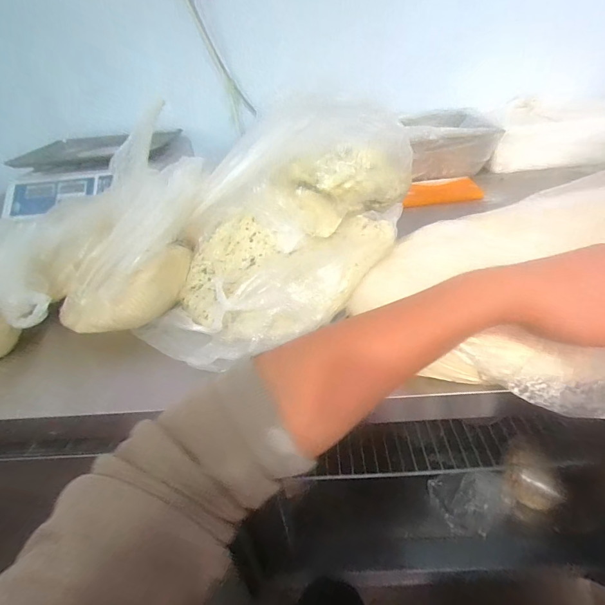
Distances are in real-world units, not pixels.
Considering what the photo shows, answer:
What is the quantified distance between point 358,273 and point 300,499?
608 millimetres

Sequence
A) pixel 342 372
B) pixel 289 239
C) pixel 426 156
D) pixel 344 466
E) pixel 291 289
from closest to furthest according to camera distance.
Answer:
1. pixel 342 372
2. pixel 291 289
3. pixel 289 239
4. pixel 344 466
5. pixel 426 156

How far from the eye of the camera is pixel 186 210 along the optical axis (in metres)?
0.506

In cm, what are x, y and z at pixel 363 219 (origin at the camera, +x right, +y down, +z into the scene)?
(7.9, -10.7, 46.9)

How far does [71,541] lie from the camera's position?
0.647 feet

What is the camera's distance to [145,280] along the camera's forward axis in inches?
17.46

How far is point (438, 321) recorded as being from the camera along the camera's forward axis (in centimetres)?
25.7

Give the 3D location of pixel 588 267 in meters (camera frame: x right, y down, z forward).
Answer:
(0.202, -0.025, 0.258)

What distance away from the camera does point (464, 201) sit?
73.5cm

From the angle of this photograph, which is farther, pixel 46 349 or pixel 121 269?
pixel 46 349

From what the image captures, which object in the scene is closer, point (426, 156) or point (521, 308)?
point (521, 308)

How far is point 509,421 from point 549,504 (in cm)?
27.5

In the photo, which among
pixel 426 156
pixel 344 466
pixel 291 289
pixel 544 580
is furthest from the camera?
pixel 544 580

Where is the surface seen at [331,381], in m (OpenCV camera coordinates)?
(0.019, 0.054, 0.248)

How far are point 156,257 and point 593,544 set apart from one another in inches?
40.62

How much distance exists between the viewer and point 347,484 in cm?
84.3

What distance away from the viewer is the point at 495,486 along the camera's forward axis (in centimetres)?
85.1

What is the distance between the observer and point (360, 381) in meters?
0.257

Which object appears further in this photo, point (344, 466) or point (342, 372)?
point (344, 466)

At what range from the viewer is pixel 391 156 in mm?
508

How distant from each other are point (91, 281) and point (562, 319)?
0.464m

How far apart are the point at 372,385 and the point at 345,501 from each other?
68.7 centimetres

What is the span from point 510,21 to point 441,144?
465 mm
